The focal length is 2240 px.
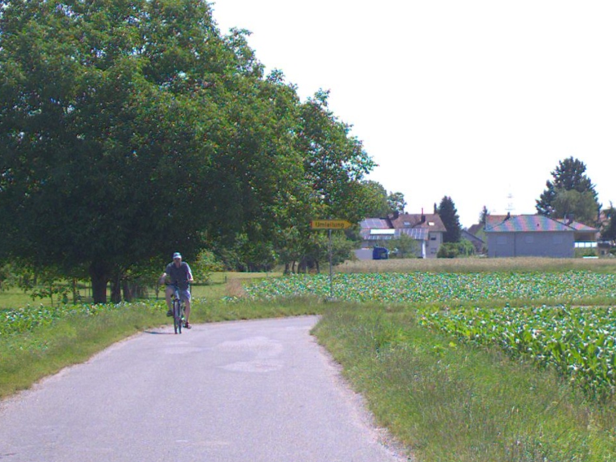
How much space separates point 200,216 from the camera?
78.5m

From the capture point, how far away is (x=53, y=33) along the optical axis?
78.9 m

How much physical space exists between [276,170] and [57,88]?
26.6ft

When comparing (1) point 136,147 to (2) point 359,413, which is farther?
(1) point 136,147

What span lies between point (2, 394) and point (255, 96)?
57320mm

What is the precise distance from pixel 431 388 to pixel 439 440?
3467 millimetres

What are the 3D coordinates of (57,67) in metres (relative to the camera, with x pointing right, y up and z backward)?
(-8.66, 5.60, -77.70)

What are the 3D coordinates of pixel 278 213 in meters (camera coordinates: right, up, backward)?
(-1.02, 0.63, -78.13)

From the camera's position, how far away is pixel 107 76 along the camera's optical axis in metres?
76.2

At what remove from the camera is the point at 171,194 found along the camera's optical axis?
7787 centimetres

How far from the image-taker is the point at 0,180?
7928 centimetres

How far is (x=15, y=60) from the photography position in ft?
261

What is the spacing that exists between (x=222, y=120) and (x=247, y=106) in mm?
1424

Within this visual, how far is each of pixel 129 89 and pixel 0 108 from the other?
5.08 metres

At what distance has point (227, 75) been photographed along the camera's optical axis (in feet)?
260

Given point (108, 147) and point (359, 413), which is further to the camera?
point (108, 147)

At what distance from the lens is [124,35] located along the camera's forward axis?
79395 mm

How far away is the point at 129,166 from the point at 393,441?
196 ft

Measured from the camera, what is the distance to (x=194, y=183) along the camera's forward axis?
252 feet

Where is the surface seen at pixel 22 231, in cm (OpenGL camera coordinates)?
(-990, -2, -7814)
